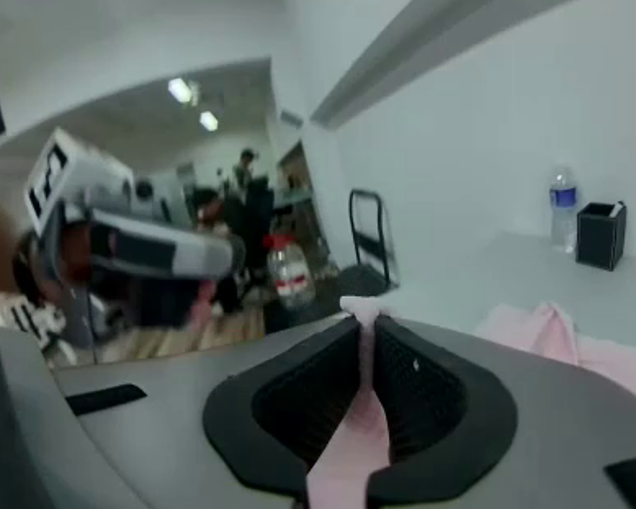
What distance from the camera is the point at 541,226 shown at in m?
0.497

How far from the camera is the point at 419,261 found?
1.227 meters

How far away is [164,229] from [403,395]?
0.154 metres

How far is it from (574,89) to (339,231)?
191.1 centimetres

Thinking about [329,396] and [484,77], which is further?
[484,77]

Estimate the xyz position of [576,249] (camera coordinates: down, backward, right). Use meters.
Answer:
(0.021, -0.360, 0.538)

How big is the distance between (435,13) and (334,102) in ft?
3.292

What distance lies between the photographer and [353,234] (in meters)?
1.855

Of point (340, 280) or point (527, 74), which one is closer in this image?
point (527, 74)

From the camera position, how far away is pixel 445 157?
2.507ft

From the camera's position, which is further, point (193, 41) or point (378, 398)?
point (193, 41)

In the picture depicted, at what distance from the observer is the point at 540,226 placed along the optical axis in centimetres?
50.2

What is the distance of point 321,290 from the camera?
184.3 centimetres

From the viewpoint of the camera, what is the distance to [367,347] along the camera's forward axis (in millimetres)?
111

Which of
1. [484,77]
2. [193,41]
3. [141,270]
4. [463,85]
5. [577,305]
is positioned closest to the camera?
[141,270]

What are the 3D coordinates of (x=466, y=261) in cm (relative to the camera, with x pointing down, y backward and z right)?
(3.0, -56.8, 37.6)

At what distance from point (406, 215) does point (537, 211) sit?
721 mm

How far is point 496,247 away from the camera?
1.855ft

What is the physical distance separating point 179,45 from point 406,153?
2125 mm

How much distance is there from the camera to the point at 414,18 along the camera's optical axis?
1.666 feet

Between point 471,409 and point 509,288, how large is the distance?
19.61 inches

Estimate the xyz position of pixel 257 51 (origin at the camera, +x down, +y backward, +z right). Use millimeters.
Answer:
(-1692, -1691, -600)

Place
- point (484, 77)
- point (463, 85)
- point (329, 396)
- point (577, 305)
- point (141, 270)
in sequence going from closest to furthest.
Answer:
point (329, 396), point (141, 270), point (577, 305), point (484, 77), point (463, 85)
